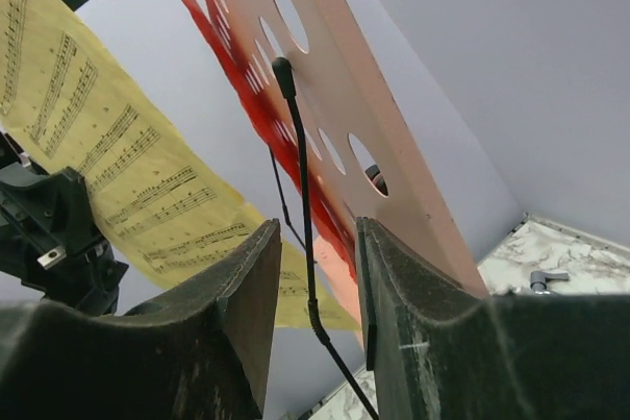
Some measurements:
1. Looking at the image, how far left or right of the fingertips is the yellow sheet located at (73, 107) (millimeters)?
149 mm to the left to line up with the yellow sheet.
2. Checking: how far is the yellow sheet from my camera right now (millimeters)?
Close to 238 mm.
